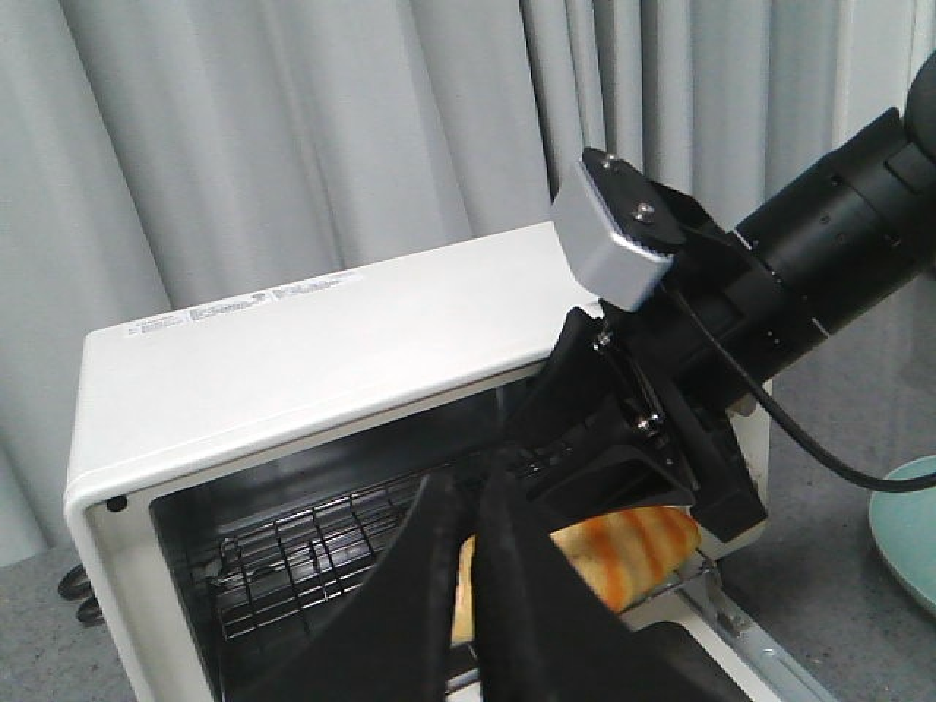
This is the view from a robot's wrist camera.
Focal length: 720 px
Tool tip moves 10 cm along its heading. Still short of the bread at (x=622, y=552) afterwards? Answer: Yes
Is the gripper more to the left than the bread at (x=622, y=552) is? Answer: Yes
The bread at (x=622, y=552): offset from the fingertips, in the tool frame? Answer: 7.4 cm to the right, 14.6 cm down, 17.9 cm forward
